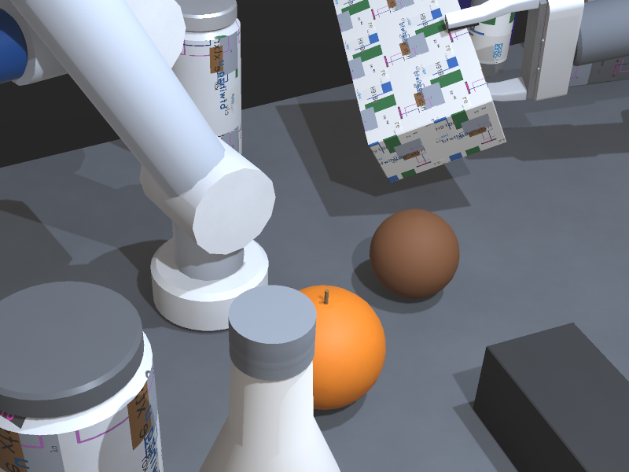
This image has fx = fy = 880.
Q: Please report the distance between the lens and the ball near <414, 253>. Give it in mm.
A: 622 mm
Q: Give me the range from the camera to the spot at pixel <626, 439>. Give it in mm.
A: 487 mm
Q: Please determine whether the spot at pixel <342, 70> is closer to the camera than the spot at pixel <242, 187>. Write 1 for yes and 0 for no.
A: 0
